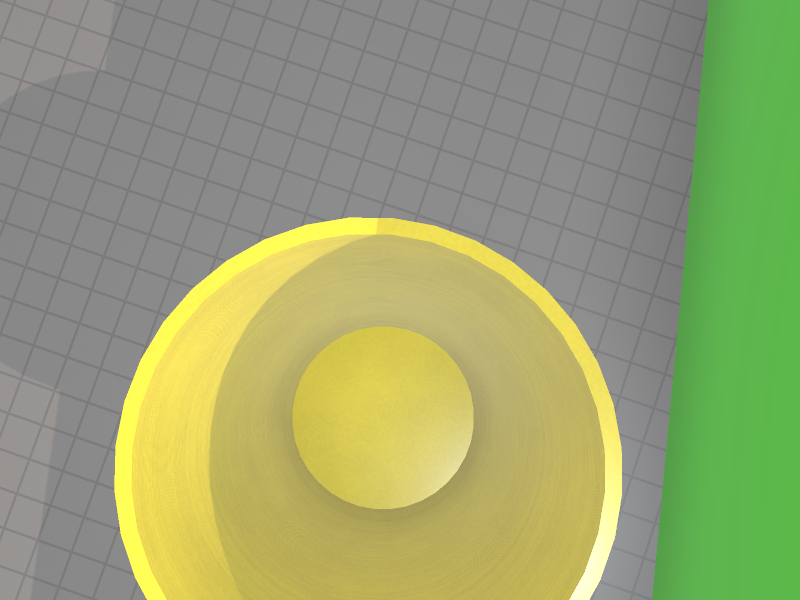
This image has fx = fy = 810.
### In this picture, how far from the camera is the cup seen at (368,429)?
Approx. 25.1 cm

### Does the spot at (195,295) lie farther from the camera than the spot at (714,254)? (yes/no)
No

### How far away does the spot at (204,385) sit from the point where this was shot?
Approx. 17.0 cm

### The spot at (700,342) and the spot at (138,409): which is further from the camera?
The spot at (700,342)

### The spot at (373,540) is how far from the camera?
Approx. 22.2 cm

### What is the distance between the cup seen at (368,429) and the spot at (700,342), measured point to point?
Approx. 10.3 cm

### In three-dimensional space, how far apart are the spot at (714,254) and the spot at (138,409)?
Approx. 16.7 cm

